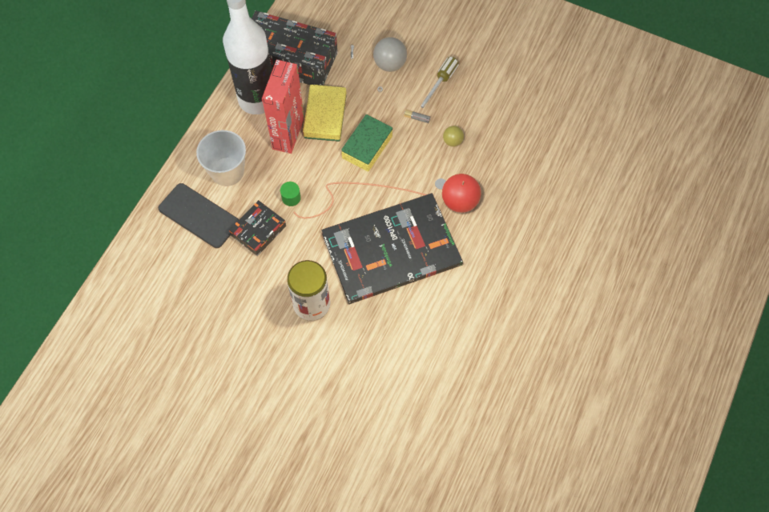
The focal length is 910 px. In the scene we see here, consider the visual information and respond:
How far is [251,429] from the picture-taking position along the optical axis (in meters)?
1.512

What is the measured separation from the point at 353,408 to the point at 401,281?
0.240 meters

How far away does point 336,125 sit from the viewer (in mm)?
1723

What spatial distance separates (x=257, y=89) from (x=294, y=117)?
89 millimetres

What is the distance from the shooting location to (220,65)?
2.612 m

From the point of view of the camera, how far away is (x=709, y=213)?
5.516 feet

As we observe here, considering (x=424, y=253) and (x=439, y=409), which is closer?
(x=439, y=409)

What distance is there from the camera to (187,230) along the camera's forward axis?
1.660m

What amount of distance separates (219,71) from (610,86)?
1.243m

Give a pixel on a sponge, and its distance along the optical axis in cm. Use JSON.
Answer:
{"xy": [324, 113], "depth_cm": 173.4}

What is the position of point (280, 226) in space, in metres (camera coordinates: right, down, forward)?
(-0.188, -0.054, 1.641)

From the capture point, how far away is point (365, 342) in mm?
1575

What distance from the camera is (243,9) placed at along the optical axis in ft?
4.987

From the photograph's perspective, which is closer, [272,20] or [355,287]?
[355,287]

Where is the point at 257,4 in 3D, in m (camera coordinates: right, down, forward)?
(-0.378, -0.751, 2.701)

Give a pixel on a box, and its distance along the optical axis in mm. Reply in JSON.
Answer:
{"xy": [257, 228], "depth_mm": 1633}

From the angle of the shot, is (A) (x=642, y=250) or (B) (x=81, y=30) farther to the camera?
(B) (x=81, y=30)

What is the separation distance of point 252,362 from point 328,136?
1.504 ft

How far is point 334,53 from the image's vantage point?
1797 millimetres
